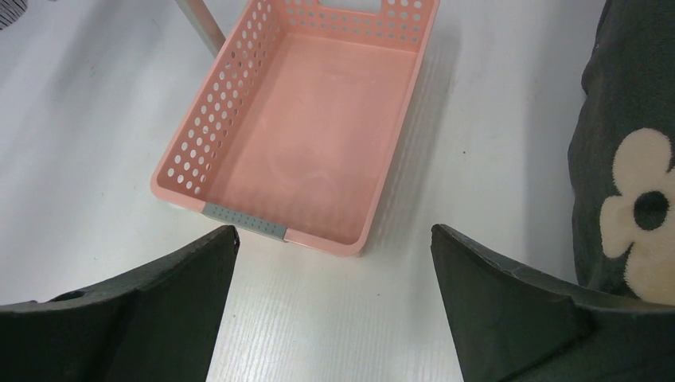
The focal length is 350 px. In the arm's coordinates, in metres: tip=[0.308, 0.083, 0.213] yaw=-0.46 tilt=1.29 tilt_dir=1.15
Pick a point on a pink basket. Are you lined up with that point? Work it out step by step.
Pink basket: at (275, 163)
Spot straight below the gripper: (362, 290)
Gap right in the image ≈ -0.097 m
Gap up in the image ≈ 0.144 m
Image right, in the arm's axes = (cos(yaw), sin(yaw)) = (cos(-0.46), sin(-0.46)) = (0.896, -0.444)
Image up, in the arm's axes = (-sin(yaw), cos(yaw)) = (0.444, 0.896)
Move = gap right × image right + gap up × image up = -0.097 × (0.896, -0.444) + 0.144 × (0.444, 0.896) = (-0.023, 0.172) m
Target = tip + move = (0.308, 0.083) + (-0.023, 0.172) = (0.285, 0.255) m
Distance to move = √((-0.023)² + 0.172²) = 0.174 m
Lined up (within 0.02 m)? 0.174 ≥ 0.02, so no
